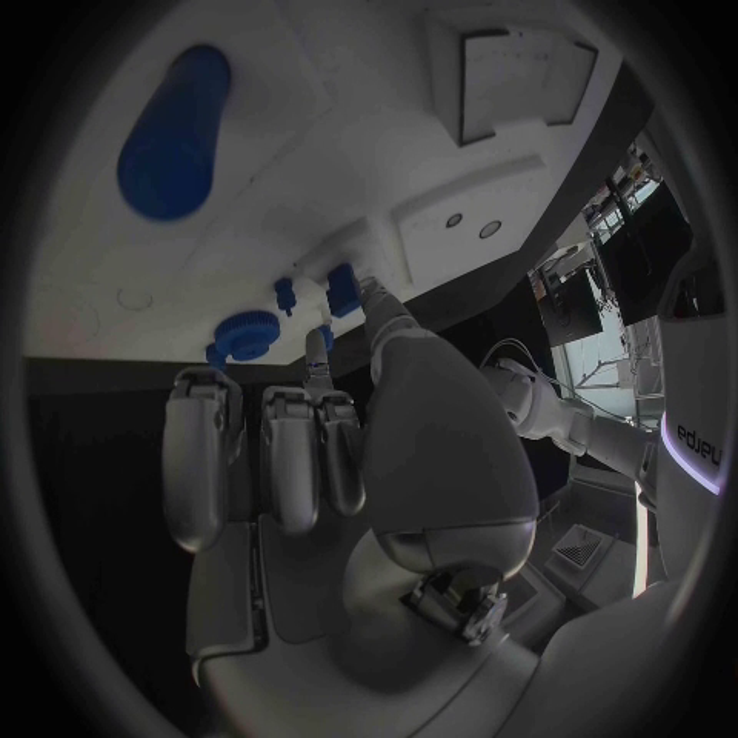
line length the spot at pixel [219, 203] to the spot at pixel [217, 337] (m) = 0.116
the spot at pixel [219, 203] distance to camera (m) = 0.059
real distance the spot at pixel [372, 139] to the spot at pixel [531, 226] (m) = 0.213
the spot at pixel [531, 226] distance from viewpoint (m) = 0.165
closest to lens, the spot at pixel [372, 139] or the spot at pixel [431, 236] = spot at pixel [372, 139]
sensor-to-spot at pixel [283, 228] distance (m) = 0.096
the spot at pixel [217, 337] camera range (m) = 0.148
